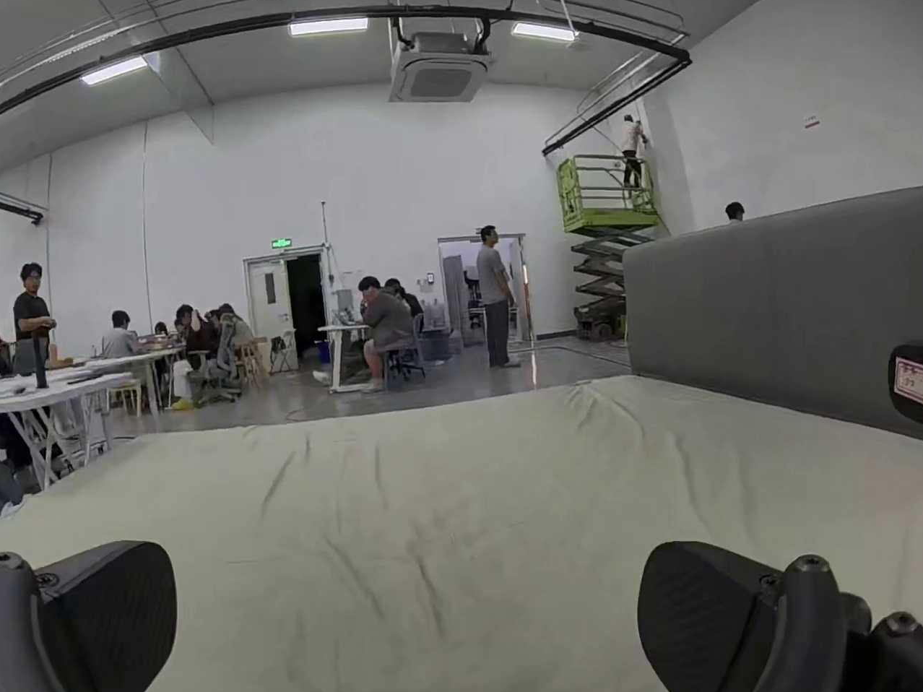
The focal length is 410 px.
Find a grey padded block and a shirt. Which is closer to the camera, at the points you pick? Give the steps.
Grey padded block: pixel (742, 297), depth ≈ 90.0 cm
Shirt: pixel (491, 262), depth ≈ 509.2 cm
Depths: 90.0 < 509.2
Closer: grey padded block
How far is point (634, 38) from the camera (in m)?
3.400
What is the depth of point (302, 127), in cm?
686.6
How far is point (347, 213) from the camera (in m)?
7.081
